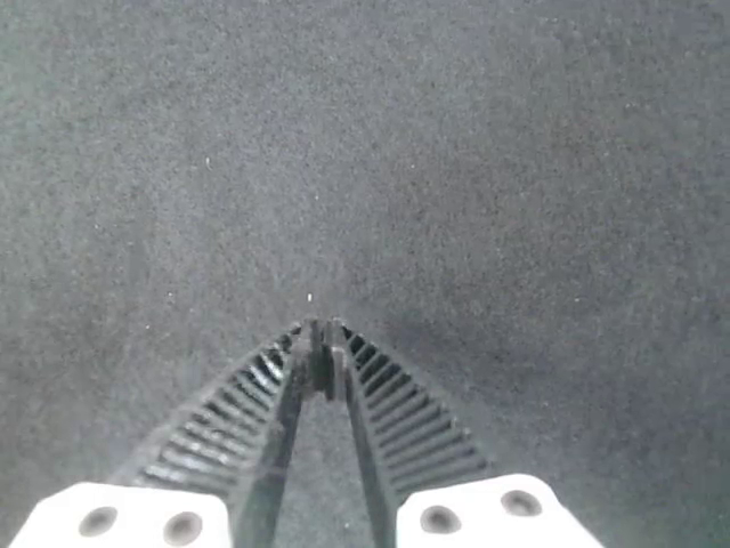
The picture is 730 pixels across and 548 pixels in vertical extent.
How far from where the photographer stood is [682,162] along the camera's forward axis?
0.417ft

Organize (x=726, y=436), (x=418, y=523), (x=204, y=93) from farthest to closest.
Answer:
(x=204, y=93) → (x=726, y=436) → (x=418, y=523)

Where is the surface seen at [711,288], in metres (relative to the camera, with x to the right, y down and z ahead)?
(0.086, 0.006, 0.126)

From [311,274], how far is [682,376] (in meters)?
0.10

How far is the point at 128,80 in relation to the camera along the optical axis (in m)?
0.15

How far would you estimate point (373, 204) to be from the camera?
13.9 cm

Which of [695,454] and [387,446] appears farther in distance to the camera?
[695,454]

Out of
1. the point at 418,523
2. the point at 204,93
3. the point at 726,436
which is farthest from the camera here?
the point at 204,93

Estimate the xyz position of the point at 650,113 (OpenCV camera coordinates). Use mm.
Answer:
(72, -37, 128)

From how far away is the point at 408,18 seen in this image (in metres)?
0.14

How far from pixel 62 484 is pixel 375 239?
11.9 cm

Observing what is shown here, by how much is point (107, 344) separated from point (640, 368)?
14.5cm

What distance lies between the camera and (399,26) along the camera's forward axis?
0.453ft

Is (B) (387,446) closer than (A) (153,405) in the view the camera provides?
Yes

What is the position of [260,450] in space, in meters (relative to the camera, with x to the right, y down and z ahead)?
(-0.016, 0.031, 0.086)

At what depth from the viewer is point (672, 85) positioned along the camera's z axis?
12.7 centimetres

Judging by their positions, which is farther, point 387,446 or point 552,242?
point 552,242

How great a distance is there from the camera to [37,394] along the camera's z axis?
0.16 meters

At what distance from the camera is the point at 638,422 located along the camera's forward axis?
5.07 inches

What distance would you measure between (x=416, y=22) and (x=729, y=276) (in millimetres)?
101

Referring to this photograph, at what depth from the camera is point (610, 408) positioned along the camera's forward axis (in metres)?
0.13

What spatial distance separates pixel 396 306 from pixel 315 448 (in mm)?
45

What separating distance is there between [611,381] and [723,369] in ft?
0.09
